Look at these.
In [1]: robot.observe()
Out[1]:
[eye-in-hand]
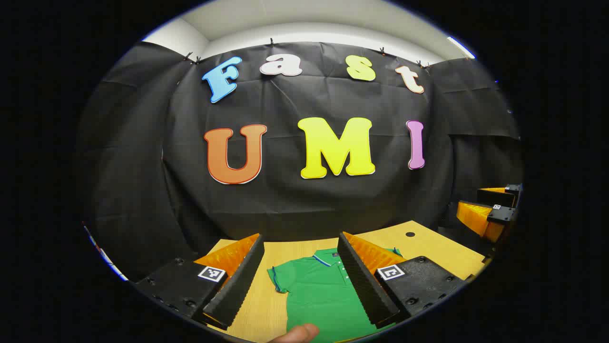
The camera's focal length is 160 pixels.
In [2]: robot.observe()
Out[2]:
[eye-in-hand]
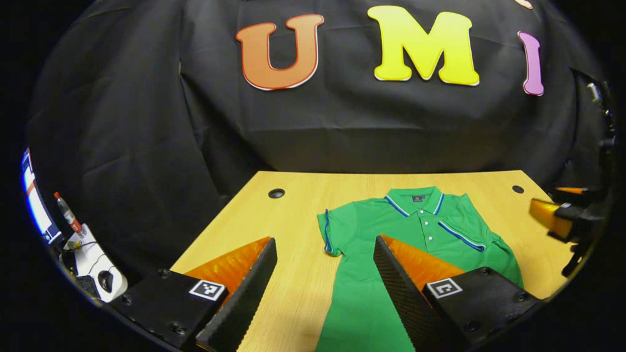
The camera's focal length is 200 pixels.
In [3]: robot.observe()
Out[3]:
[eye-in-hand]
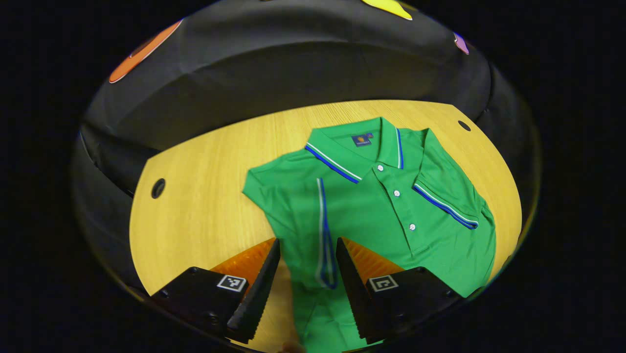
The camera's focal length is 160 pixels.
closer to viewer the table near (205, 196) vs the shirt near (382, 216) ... The shirt
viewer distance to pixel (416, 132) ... 9.6 inches
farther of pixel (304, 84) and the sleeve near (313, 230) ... Pixel (304, 84)
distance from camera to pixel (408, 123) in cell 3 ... 10.7 inches
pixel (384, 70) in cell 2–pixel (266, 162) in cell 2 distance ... 20.5 inches
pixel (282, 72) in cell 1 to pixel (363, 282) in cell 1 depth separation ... 17.5 inches
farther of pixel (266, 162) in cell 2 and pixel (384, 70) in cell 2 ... Pixel (266, 162) in cell 2
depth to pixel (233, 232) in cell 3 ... 7.0 inches
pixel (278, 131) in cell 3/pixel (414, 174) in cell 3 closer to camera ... Pixel (414, 174) in cell 3
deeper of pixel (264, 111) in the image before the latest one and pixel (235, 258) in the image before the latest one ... Pixel (264, 111) in the image before the latest one
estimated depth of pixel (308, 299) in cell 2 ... 9.9 inches
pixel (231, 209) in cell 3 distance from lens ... 7.8 inches
